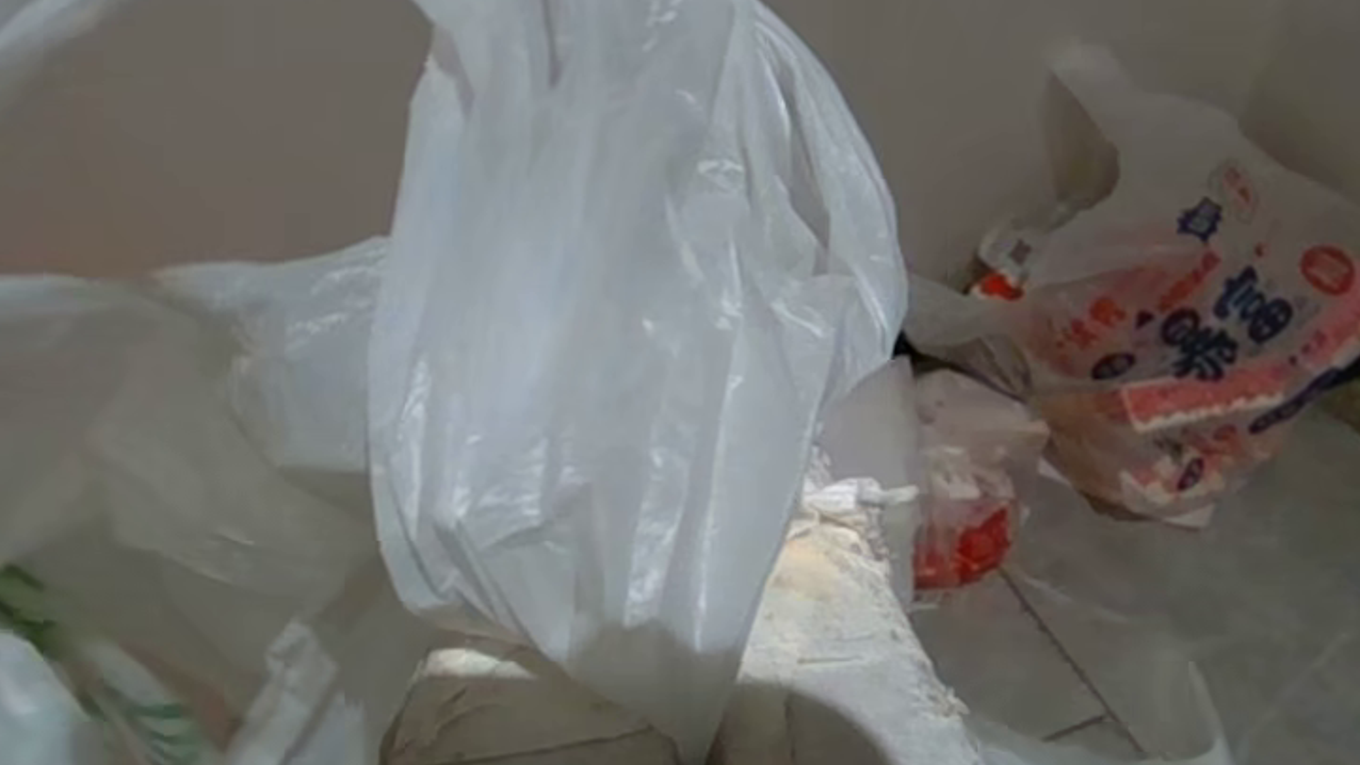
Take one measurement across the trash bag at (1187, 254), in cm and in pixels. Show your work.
Real size ≈ 27.1 cm
Edges: (1053, 443), (1261, 152)
Apparent size = √((1261 - 1053)² + (443 - 152)²) = 358 px
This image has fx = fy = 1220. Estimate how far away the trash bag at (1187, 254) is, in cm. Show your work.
Depth = focal length · real size / apparent size = 1220 · 27.1 / 358 = 92.4 cm
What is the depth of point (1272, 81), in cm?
102.8
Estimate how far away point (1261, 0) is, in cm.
98.1
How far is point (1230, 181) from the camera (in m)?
0.918
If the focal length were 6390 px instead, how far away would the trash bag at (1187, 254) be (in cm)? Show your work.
Depth = focal length · real size / apparent size = 6390 · 27.1 / 358 = 483.7 cm
